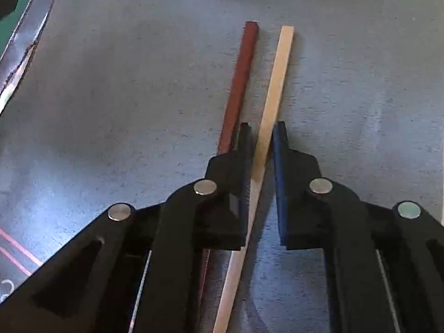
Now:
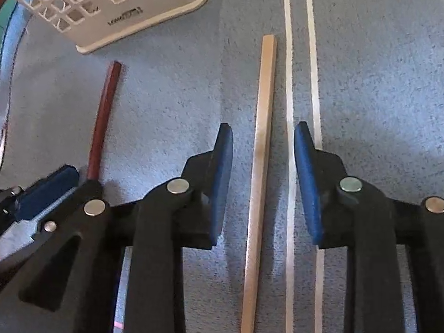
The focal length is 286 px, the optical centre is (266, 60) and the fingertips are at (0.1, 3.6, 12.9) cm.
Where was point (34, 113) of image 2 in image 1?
[81, 39]
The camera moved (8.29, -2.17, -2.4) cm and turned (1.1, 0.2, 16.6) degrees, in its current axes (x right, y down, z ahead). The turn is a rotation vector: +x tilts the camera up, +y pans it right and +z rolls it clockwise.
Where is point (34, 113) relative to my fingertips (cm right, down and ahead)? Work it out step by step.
Same point in image 1: (81, 39)
Lens distortion: too large to triangulate
Estimated depth: about 18.9 cm
Right of the camera: about -20.7 cm
Down from the camera: about 4.7 cm
From the fingertips = (right, down, depth) - fingertips = (-20.7, 4.7, 18.9) - (0.1, 3.6, 12.9) = (-20.8, 1.1, 6.0) cm
Would closing now pinch that exact spot? no
